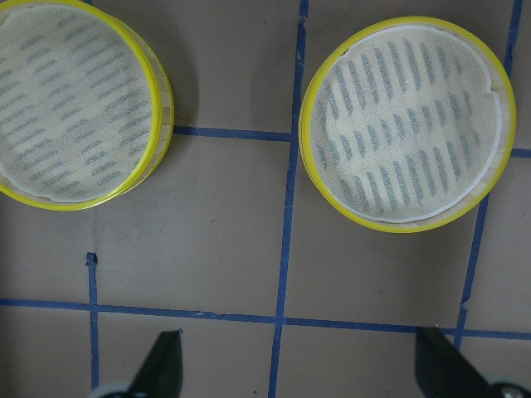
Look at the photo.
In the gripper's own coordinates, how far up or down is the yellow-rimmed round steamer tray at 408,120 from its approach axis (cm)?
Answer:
up 11.5 centimetres
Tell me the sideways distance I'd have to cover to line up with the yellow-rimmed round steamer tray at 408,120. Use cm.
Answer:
right 14.7 centimetres
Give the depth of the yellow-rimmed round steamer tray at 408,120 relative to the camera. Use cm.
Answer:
43.7 centimetres
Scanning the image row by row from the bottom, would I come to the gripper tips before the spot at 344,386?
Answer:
no
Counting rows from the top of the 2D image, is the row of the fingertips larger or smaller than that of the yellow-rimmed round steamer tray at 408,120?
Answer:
larger
